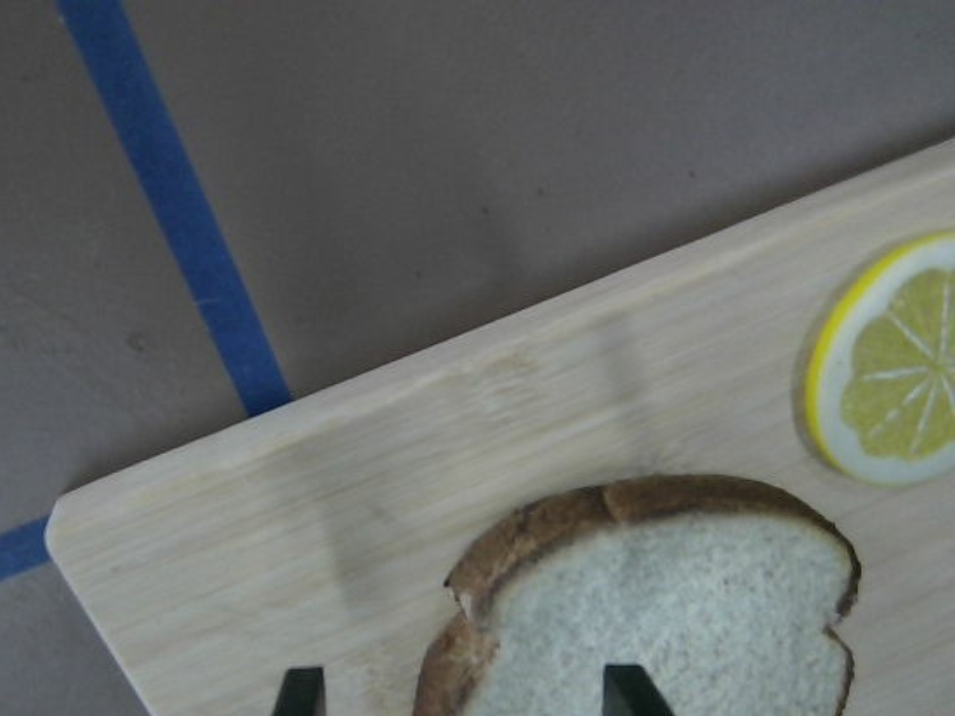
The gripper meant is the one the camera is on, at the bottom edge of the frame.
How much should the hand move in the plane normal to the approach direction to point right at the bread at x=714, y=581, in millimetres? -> 55 mm right and 21 mm up.
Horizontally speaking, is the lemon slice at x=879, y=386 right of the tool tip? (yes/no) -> Yes.
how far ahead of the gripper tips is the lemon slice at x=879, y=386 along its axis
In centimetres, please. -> Around 2.1 cm.
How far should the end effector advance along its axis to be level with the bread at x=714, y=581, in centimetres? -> Around 1.6 cm.
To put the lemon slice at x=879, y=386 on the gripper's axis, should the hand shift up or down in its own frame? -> Up.
